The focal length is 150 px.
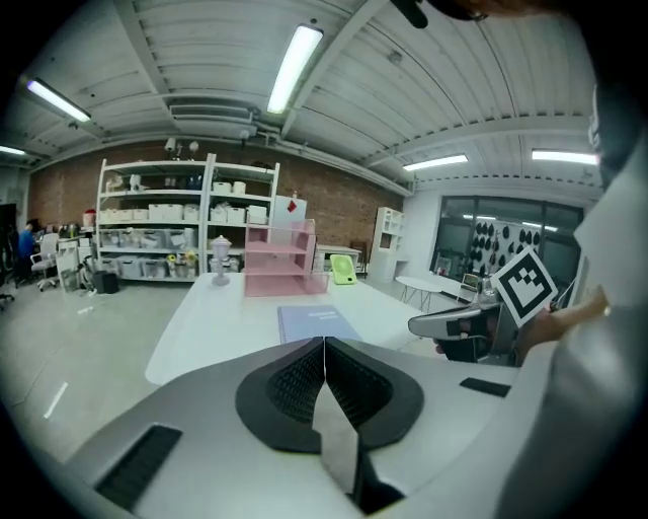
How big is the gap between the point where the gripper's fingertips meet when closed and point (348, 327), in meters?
0.314

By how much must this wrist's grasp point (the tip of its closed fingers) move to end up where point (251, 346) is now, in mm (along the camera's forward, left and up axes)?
(173, 157, -127)

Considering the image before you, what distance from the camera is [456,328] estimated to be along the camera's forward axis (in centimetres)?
14.4

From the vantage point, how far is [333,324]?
15.58 inches

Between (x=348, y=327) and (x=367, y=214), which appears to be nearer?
(x=348, y=327)

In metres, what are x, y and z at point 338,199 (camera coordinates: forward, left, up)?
(3.304, -0.372, 1.399)

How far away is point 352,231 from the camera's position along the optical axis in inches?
144.98

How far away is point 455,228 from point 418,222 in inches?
39.41

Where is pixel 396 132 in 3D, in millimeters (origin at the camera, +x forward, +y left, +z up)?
(1958, -1236, 2150)

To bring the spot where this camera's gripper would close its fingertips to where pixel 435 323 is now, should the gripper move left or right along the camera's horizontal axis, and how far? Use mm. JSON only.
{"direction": "right", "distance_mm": 144}

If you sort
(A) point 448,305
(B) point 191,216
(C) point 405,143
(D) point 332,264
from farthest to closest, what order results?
(A) point 448,305 > (C) point 405,143 > (B) point 191,216 > (D) point 332,264

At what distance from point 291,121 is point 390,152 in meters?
1.915

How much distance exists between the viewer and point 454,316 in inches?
5.89

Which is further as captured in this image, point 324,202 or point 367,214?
point 367,214

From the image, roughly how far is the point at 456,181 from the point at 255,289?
4.775m

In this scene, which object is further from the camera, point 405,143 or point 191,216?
point 405,143

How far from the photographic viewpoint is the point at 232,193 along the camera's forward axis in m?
1.997

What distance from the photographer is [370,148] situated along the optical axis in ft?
8.679

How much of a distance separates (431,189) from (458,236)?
147.6cm

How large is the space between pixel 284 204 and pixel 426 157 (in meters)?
2.989

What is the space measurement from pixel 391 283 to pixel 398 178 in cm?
291.6

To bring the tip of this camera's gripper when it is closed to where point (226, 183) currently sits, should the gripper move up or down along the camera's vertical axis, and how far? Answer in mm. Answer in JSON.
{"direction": "up", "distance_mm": 1173}

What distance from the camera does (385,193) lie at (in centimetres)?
387.6

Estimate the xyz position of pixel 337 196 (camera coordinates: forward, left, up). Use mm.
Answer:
(3274, -347, 1460)

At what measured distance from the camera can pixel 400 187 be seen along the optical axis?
348.1cm

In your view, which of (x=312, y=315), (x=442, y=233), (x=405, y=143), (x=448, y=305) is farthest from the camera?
(x=442, y=233)

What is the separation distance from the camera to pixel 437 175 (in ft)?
9.839
